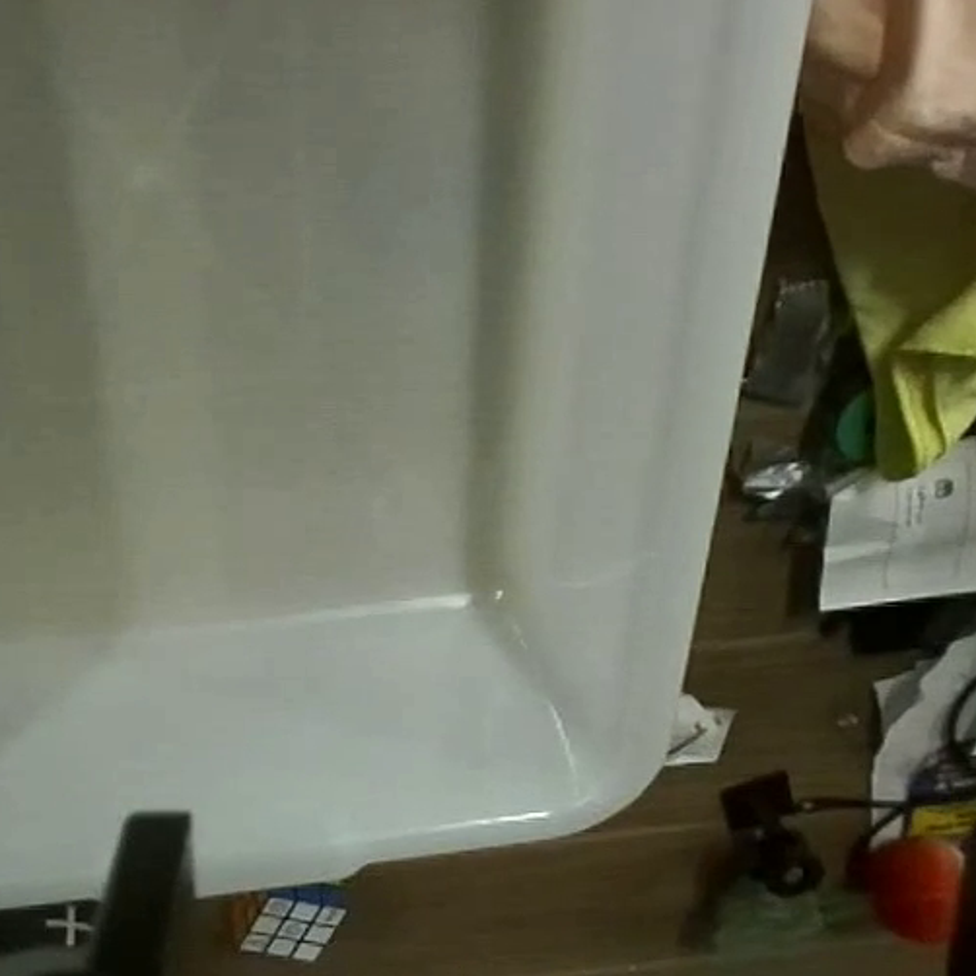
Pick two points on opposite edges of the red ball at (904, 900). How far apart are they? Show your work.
Actual size ≈ 7.7 cm
Edges: (900, 937), (913, 837)
Apparent size = sqrt((913 - 900)^2 + (937 - 837)^2) = 101 px
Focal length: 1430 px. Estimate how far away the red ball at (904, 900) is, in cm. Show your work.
Depth = focal length * actual size / apparent size = 1430 * 7.7 / 101 = 109.0 cm
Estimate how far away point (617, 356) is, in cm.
38.0
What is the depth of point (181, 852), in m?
0.147
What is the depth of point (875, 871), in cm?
105.9
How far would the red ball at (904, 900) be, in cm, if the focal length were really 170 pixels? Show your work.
Depth = focal length * actual size / apparent size = 170 * 7.7 / 101 = 13.0 cm
